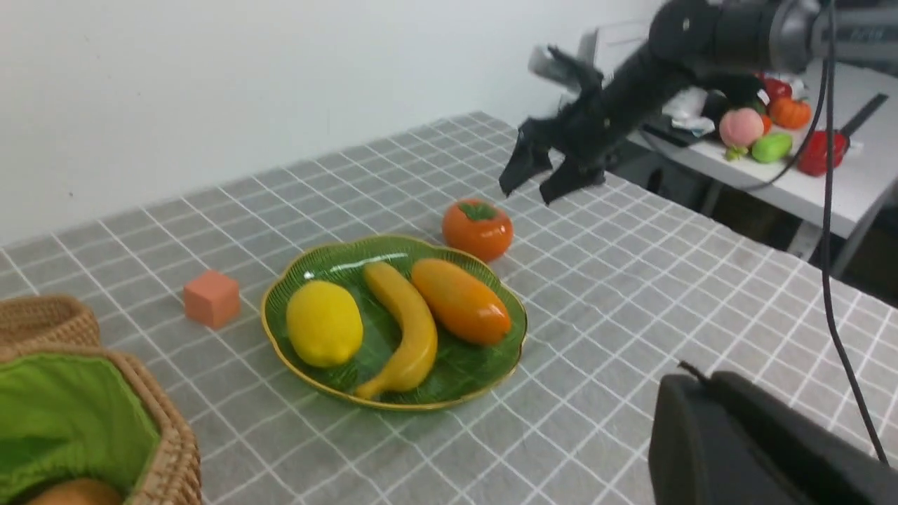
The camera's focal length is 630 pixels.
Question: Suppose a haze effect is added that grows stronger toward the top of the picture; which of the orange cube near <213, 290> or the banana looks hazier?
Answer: The orange cube.

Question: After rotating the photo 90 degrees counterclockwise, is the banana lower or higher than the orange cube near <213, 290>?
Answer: Higher.

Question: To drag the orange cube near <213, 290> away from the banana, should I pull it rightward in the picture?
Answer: No.

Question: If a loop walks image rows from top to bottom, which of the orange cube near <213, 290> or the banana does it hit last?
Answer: The banana.

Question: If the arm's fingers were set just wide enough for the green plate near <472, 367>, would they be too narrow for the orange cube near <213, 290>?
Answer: No.

